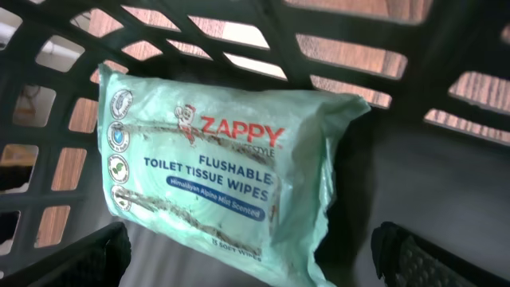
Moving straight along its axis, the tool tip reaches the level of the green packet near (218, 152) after 1.9 cm.
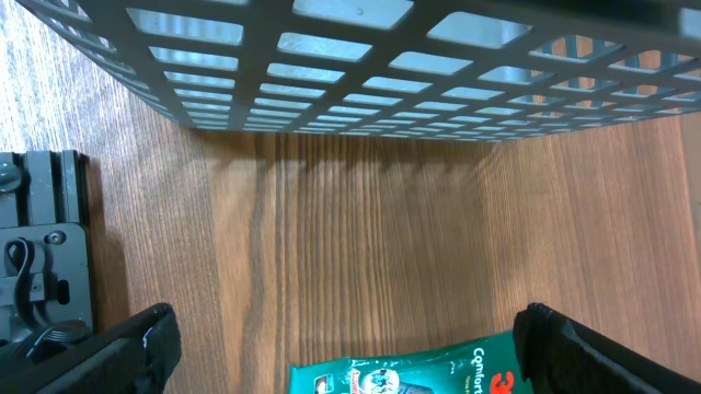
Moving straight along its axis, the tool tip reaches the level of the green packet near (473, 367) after 16.6 cm.
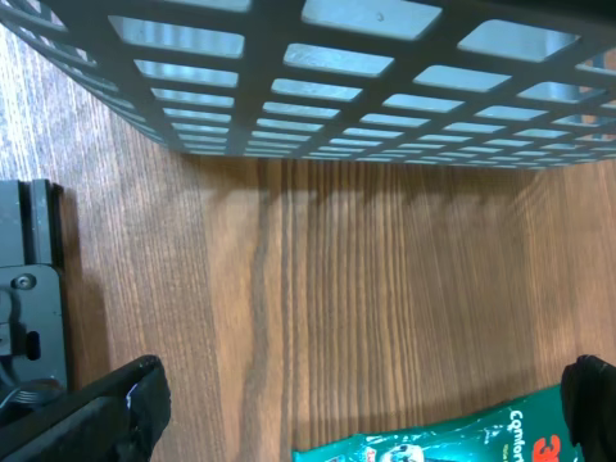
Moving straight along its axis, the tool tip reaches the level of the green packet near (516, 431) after 16.7 cm.
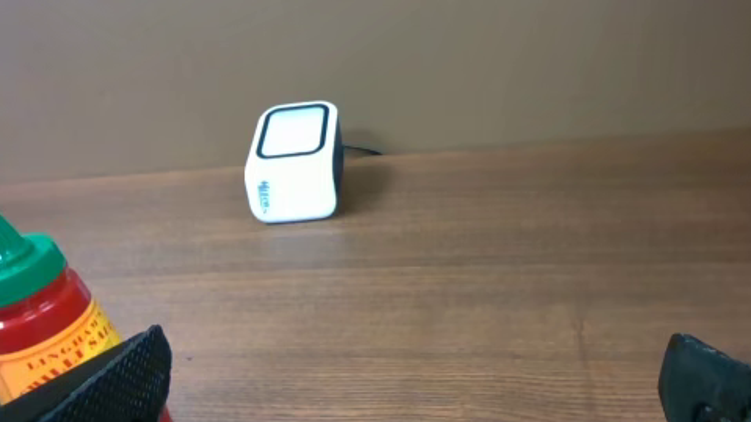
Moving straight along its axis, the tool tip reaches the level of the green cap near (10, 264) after 9.7 cm.
